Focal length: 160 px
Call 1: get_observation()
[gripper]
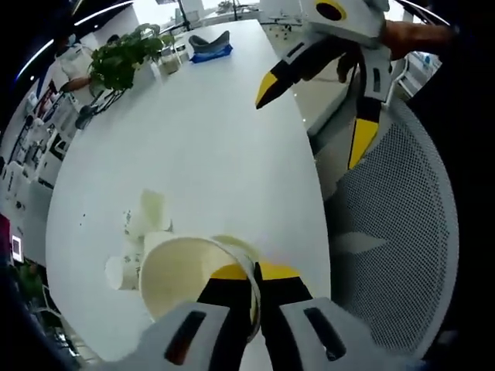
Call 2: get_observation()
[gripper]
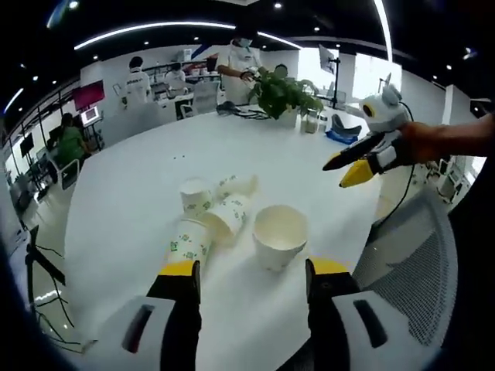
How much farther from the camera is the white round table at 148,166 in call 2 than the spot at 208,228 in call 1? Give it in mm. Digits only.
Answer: 260
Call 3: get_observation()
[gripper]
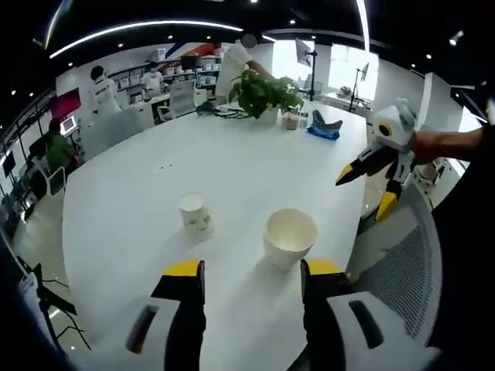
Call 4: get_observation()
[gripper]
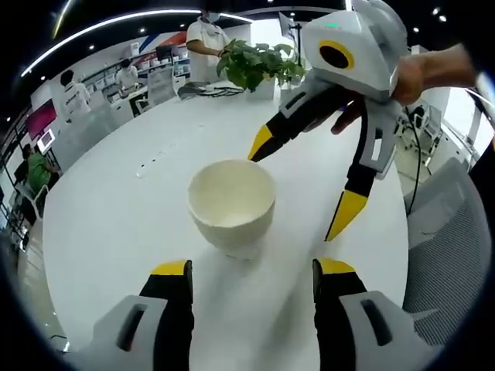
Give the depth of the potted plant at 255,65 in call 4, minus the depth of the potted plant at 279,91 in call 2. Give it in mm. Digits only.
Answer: -142
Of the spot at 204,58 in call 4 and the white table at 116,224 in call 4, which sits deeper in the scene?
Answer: spot at 204,58 in call 4
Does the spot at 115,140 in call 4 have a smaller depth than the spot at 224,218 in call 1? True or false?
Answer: false
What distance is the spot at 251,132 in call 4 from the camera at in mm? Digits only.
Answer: 441
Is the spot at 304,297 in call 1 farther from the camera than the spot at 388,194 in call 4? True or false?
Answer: false
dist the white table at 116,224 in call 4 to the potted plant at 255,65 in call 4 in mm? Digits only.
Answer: 696
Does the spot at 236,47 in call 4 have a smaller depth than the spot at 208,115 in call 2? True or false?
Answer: true
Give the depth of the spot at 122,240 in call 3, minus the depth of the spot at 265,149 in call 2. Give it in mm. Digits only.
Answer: -311
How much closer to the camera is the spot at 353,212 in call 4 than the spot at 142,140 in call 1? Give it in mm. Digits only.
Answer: 229
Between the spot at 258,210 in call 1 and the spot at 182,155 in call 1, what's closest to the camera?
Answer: spot at 258,210 in call 1
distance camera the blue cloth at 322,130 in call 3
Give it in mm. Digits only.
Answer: 748
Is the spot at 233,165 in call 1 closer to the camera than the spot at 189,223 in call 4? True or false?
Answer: false
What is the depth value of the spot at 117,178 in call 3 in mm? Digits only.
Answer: 477
